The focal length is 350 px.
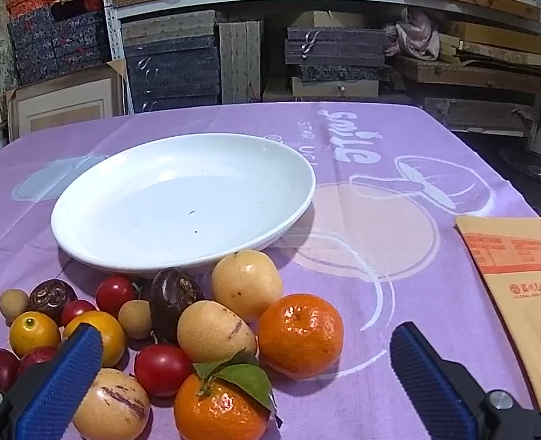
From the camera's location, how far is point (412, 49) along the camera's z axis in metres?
1.266

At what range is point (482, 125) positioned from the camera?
4.012 ft

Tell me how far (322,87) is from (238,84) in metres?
0.345

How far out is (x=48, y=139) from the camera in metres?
0.633

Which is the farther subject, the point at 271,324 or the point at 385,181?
the point at 385,181

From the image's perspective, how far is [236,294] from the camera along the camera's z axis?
0.668 ft

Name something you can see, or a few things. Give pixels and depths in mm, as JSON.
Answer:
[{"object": "white plate", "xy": [114, 246], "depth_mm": 287}]

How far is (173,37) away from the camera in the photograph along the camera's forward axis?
123.7 centimetres

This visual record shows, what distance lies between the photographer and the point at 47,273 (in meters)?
0.266

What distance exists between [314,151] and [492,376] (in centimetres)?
36.2

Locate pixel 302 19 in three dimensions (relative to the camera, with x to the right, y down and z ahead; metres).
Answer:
(0.139, -0.803, 1.233)

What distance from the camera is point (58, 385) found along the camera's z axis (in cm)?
6.8

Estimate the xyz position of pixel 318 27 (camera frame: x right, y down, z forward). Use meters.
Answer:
(0.199, -0.750, 1.207)

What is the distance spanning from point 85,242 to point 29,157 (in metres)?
0.425

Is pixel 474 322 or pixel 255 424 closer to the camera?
pixel 255 424

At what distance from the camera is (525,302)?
0.214 meters

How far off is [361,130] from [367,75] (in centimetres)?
89.1
